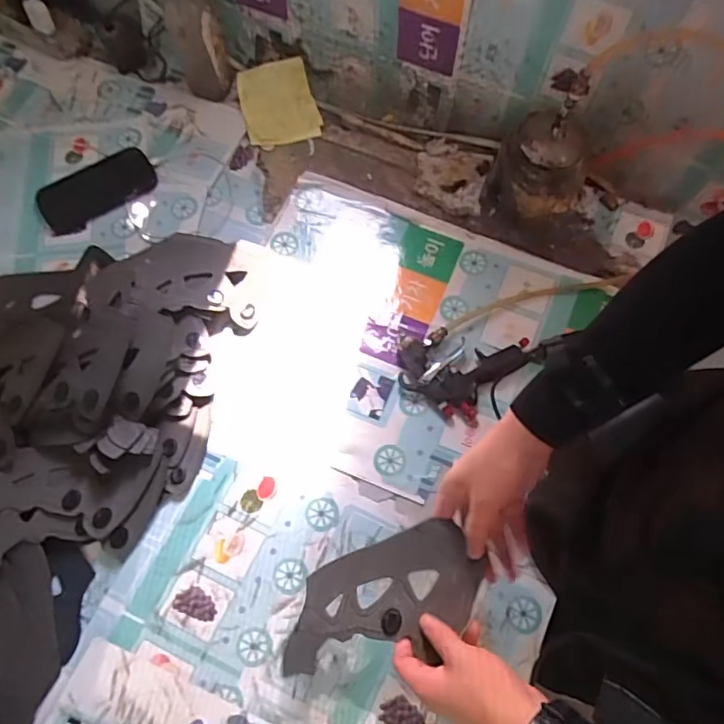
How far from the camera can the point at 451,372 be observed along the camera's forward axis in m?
0.687

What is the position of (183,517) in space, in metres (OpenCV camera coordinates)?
(-0.216, 0.191, 0.634)

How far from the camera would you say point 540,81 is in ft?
2.519

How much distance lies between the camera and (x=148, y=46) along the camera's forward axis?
95.5cm

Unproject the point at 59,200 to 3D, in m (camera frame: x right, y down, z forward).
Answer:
(-0.453, -0.238, 0.839)

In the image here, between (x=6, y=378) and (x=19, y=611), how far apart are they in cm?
28.4

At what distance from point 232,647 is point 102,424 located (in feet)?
0.992

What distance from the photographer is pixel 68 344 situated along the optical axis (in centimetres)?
67.2

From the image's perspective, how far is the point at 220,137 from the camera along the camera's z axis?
888mm

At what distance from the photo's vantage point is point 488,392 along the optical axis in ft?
2.255

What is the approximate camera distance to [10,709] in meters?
0.539

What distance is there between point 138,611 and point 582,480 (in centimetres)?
51.9

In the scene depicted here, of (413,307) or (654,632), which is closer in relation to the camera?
(654,632)

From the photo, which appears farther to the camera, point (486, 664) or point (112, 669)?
point (112, 669)

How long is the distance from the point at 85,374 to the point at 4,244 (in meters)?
0.319

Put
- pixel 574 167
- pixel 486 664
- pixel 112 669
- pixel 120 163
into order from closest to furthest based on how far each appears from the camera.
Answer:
1. pixel 486 664
2. pixel 112 669
3. pixel 574 167
4. pixel 120 163

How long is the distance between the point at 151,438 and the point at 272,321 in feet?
0.721

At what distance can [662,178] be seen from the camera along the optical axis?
800 mm

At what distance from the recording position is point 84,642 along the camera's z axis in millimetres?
581

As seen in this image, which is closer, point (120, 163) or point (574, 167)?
point (574, 167)

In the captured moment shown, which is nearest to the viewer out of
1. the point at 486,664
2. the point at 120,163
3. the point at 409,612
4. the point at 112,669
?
the point at 486,664

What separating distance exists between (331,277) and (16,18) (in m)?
0.733

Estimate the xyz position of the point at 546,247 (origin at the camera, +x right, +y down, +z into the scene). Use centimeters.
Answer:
(27.1, -16.4, 78.5)
